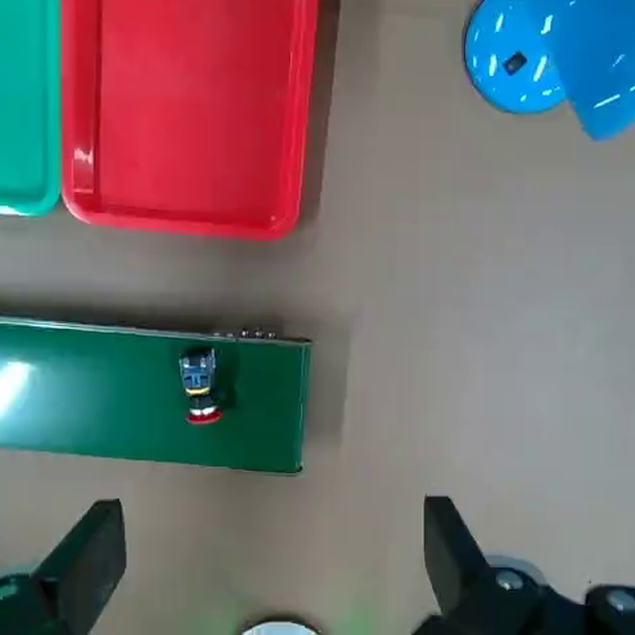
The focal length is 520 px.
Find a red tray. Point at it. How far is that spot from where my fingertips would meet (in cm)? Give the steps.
Where the fingertips would meet: pixel (278, 500), depth ~ 15.6 cm
Red tray: pixel (188, 92), depth ~ 56.8 cm
Forward = object depth - fingertip depth = 56.8 - 15.6 = 41.2 cm
Right of the fingertips ~ -12.2 cm
Down from the fingertips ~ -30.9 cm
Total distance = sqrt(forward**2 + right**2 + down**2) = sqrt(41.2**2 + (-12.2)**2 + (-30.9)**2) = 52.9 cm
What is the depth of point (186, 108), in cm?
57.1
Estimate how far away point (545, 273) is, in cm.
61.1
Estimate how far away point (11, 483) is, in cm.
67.2
